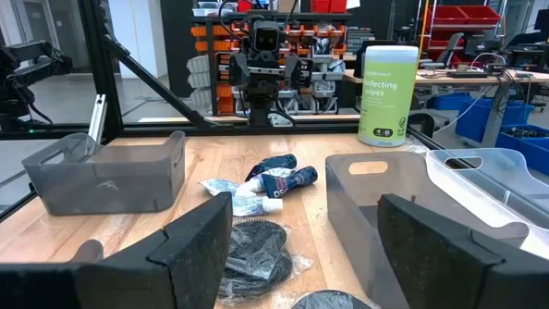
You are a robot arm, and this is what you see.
Prompt: Camera-to-pixel (531,154) range? Tell me briefly.
Response: About 8.1 feet.

Prompt: Camera-to-pixel (543,196) range? Tell me briefly.
Response: About 1.2 feet.

Prompt: Camera-to-pixel (322,68) range? Tell me briefly.
Response: About 7.4 feet.

Prompt: Camera-to-pixel (141,201) range? Tell me briefly.
Response: About 1.4 feet.

Prompt: Camera-to-pixel (93,199) range? Tell me briefly.
Response: About 1.3 feet.

Prompt: Camera-to-pixel (206,82) range? Tell me briefly.
Response: About 9.1 feet.

Prompt: What's the z-distance of pixel (324,57) from the camera? Answer in a sentence.
Response: I'd say 7.3 feet.

Prompt: What's the distance between pixel (93,199) and pixel (141,201)? Tell me briefly.
Response: Just about 0.2 feet.

